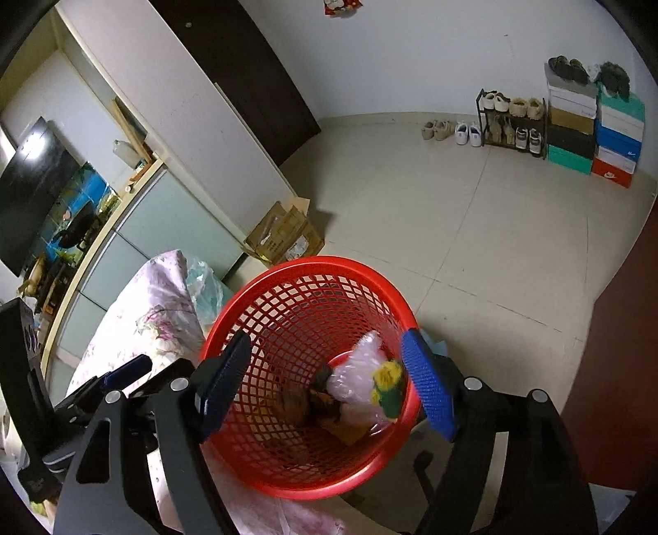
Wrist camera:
Q: which is deeper the spot at (325, 126) or the spot at (143, 306)
A: spot at (325, 126)
Q: From the camera, how far is the spot at (434, 140), in inches? A rough figure will do.
A: 52
Q: Quick one: depth of the spot at (429, 205), in inches? A rough figure will do.
A: 42
Q: What depth would a depth sensor at the camera report for the spot at (243, 124), in inches? A rough figure will do.
A: 35
